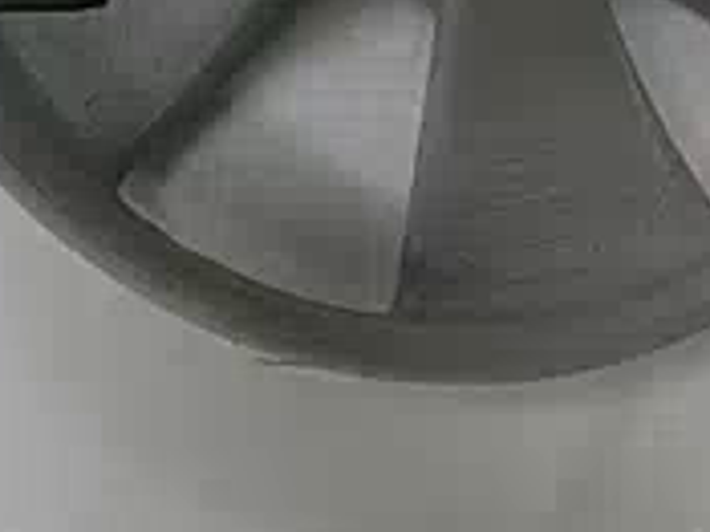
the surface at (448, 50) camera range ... 0.229 m
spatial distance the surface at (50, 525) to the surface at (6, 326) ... 0.056 m
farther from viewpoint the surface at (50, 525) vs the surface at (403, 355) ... the surface at (50, 525)
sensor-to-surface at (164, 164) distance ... 0.256 m
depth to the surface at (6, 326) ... 0.259 m
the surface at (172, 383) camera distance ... 0.257 m
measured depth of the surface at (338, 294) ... 0.252 m
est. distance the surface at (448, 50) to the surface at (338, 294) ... 0.074 m
